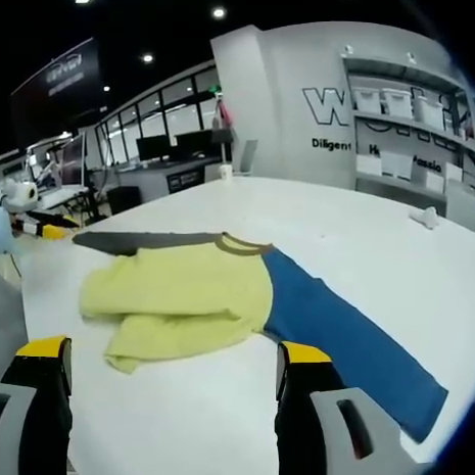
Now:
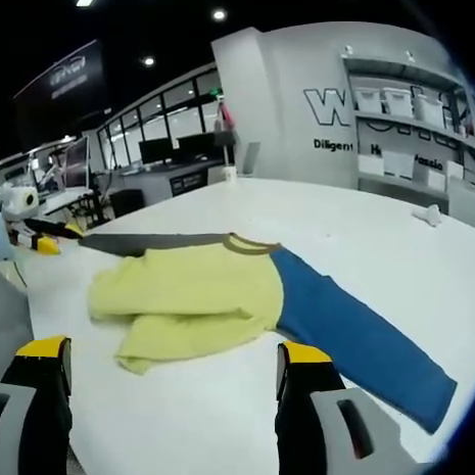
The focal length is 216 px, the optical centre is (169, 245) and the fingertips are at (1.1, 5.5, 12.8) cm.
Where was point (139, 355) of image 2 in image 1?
[128, 354]
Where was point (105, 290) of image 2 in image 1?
[97, 289]
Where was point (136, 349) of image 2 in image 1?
[125, 348]
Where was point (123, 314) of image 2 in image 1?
[114, 313]
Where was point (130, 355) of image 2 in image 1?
[118, 354]
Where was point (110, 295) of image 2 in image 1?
[102, 294]
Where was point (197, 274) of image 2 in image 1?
[188, 274]
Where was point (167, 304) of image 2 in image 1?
[158, 304]
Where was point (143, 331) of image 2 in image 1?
[133, 330]
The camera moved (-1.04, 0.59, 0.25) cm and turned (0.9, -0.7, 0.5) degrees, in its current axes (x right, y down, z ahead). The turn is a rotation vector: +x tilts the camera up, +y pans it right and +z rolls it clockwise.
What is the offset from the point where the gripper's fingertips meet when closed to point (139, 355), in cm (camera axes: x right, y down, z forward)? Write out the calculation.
Same point in image 1: (128, 354)
Lens distortion: too large to triangulate
Estimated depth ≈ 23.6 cm
Right of the camera ≈ -3.6 cm
Down from the camera ≈ 13.3 cm
From the fingertips = (right, down, depth) - fingertips = (-3.6, 13.3, 23.6) - (1.1, 5.5, 12.8) = (-4.7, 7.8, 10.8) cm
Between the fingers? no
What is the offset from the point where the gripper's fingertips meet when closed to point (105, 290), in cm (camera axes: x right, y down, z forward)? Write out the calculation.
Same point in image 1: (97, 289)
Lens distortion: small
With the camera's turn undone = (97, 289) rotated by (-0.9, 0.7, -0.5) degrees = (100, 293)
Shift in x = 100 - 105 = -5 px, too small to triangulate
Estimated depth ≈ 35.2 cm
Right of the camera ≈ -10.9 cm
Down from the camera ≈ 7.7 cm
From the fingertips = (right, down, depth) - fingertips = (-10.9, 7.7, 35.2) - (1.1, 5.5, 12.8) = (-12.0, 2.2, 22.4) cm
Between the fingers? no
